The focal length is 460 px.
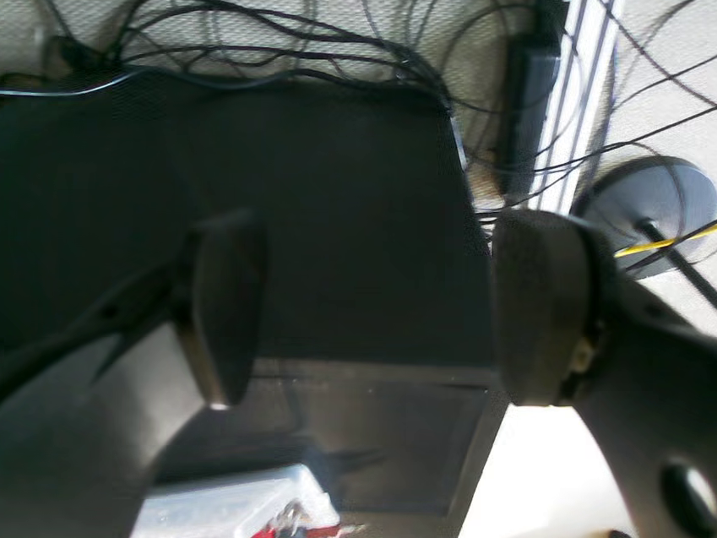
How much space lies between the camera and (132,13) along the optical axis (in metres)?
0.607

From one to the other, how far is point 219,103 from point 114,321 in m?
0.528

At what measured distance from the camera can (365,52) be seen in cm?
60.3

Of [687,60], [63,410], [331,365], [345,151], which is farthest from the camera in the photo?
[687,60]

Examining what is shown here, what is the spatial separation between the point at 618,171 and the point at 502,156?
19.6cm

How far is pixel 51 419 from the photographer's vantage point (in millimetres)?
65

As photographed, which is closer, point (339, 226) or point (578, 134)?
point (339, 226)

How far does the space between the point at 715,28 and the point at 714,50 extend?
28 mm

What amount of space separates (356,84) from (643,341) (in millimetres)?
605

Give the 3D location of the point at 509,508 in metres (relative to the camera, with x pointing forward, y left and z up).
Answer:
(1.249, -0.423, -0.666)

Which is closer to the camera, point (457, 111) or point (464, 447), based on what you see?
point (464, 447)

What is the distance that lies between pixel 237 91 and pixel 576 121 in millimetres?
445

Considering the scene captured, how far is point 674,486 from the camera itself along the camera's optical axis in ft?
0.220

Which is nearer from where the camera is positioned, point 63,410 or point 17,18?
point 63,410

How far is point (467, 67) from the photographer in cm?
60.1

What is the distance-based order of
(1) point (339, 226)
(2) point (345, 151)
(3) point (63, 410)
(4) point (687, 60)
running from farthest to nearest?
(4) point (687, 60) → (2) point (345, 151) → (1) point (339, 226) → (3) point (63, 410)

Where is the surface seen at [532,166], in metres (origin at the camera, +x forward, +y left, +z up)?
(0.629, -0.245, 0.144)

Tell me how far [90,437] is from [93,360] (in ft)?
0.037

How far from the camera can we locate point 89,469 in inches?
2.78

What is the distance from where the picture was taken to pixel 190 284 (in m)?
0.086

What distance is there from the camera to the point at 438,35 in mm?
582

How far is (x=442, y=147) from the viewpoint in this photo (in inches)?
17.84

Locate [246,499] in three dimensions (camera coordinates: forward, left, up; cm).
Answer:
(26.0, 6.2, -12.8)
